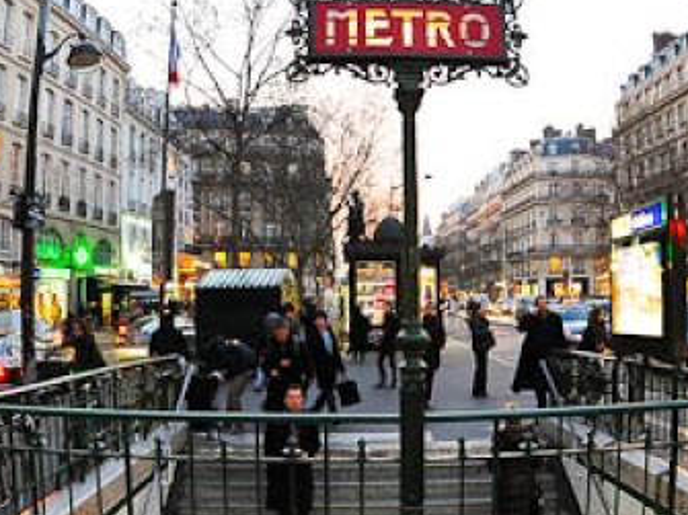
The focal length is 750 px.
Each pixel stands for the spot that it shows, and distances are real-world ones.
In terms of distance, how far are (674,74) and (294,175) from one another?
32.5 meters

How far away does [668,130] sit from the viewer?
54.4 metres

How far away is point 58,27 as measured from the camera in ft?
127

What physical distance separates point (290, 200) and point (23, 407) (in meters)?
30.2

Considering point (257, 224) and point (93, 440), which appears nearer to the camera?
point (93, 440)

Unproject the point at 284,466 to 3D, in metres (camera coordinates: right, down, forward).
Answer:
(-0.53, 1.88, 6.66)

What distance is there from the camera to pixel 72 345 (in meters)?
11.1

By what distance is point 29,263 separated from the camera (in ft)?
44.8

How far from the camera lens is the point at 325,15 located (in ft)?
16.2

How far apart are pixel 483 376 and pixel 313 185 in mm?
23419

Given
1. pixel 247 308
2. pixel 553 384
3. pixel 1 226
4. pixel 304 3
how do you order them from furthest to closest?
1. pixel 1 226
2. pixel 247 308
3. pixel 553 384
4. pixel 304 3

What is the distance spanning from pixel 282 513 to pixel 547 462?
2.44 m

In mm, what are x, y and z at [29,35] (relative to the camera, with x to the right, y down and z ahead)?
(-14858, -10426, 36123)

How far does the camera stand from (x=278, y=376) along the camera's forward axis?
292 inches

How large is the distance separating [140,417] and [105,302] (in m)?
41.4

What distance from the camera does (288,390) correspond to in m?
7.36

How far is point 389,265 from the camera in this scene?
79.6 ft

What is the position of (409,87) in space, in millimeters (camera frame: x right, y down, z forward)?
(428, -1103, 4949)

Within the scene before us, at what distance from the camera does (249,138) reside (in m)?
26.9

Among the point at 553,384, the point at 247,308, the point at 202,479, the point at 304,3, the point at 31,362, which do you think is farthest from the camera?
the point at 247,308

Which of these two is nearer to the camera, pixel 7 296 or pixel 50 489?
pixel 50 489

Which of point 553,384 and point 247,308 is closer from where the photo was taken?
point 553,384

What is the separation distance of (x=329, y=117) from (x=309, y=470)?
95.7 ft
